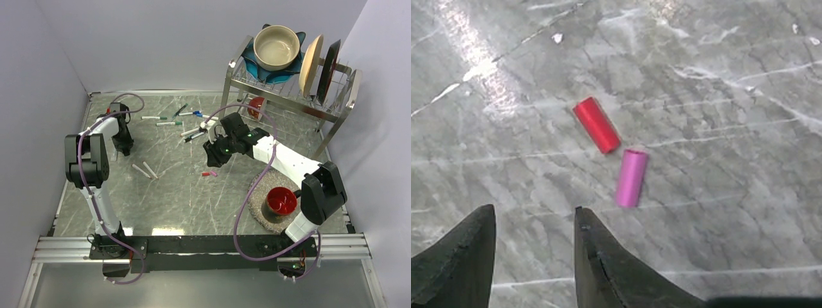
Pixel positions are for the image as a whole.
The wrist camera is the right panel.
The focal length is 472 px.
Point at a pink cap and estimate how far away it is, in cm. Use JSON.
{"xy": [631, 177], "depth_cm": 25.4}
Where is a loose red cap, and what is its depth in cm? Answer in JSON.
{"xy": [595, 123], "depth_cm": 25.3}
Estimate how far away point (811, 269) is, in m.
0.247
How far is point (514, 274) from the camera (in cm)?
28.7
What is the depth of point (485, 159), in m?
0.280
